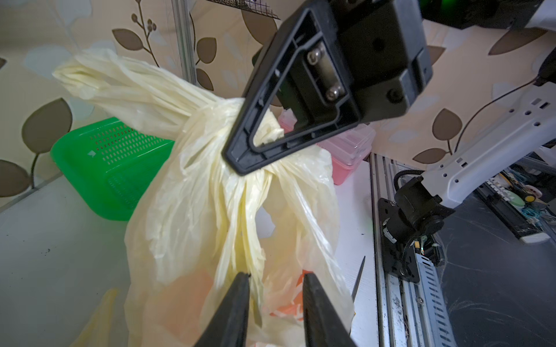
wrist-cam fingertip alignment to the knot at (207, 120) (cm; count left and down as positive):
3.4, -6.7
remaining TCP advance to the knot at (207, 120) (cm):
3.2
